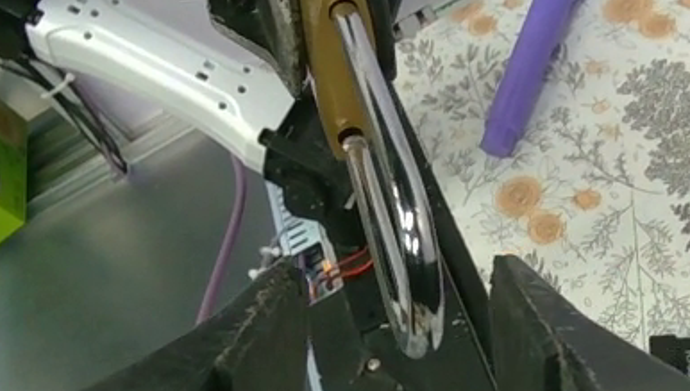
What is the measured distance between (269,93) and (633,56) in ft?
1.042

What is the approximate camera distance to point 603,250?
0.552m

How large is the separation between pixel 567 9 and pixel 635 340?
32.2 cm

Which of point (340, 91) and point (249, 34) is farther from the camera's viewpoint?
point (249, 34)

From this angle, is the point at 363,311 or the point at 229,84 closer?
the point at 229,84

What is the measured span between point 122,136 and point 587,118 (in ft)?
1.749

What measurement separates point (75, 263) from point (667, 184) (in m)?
0.588

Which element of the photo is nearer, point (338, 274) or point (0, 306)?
point (338, 274)

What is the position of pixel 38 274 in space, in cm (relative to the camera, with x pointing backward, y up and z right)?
(-84.5, -8.3, -32.3)

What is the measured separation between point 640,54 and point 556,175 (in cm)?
13.8

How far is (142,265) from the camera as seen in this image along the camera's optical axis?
0.776 m

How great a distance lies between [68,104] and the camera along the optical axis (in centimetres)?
84.8

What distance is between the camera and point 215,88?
1.828 feet

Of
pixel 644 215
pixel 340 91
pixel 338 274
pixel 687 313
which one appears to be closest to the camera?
pixel 340 91

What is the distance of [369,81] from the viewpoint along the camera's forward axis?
174mm

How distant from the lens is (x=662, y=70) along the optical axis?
2.042 feet

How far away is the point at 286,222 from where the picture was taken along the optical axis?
2.352 feet

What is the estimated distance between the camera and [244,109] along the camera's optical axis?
554 mm

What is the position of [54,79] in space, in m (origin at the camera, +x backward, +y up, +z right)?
(-0.823, 0.121, -0.300)

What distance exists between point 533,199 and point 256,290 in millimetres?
514

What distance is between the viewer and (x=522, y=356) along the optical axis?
0.101 m

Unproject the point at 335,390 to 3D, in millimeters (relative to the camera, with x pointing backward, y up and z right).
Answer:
(-586, -146, -6)

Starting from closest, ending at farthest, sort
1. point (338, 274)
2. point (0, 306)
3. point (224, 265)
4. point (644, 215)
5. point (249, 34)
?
1. point (249, 34)
2. point (644, 215)
3. point (338, 274)
4. point (224, 265)
5. point (0, 306)
